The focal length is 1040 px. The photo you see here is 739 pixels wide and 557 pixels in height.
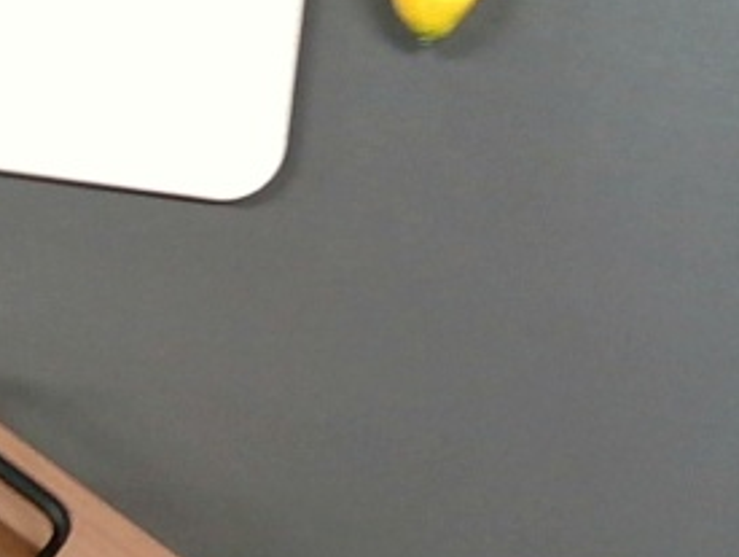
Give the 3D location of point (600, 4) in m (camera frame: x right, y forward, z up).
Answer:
(0.134, 0.612, 0.157)

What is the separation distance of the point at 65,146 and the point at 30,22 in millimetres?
71

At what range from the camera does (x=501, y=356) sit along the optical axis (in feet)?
2.063

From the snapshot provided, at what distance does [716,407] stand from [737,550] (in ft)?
0.314

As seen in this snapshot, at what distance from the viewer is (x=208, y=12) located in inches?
23.82

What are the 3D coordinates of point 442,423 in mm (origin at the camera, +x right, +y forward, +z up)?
(45, 632, -90)

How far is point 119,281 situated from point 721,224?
0.362 meters

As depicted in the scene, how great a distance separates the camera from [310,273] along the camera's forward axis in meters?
0.621

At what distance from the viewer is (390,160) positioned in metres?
0.617

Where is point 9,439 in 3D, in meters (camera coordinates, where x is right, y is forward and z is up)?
(-0.216, 0.619, -0.097)

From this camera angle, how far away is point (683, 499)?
64.0 centimetres

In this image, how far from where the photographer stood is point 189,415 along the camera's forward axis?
0.628 m

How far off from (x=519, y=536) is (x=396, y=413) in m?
0.112

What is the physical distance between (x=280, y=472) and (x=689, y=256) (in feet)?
0.922

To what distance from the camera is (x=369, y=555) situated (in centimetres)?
63.8

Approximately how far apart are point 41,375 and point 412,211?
0.243 meters

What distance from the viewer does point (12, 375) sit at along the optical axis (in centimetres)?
62.3

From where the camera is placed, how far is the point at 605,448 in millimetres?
636
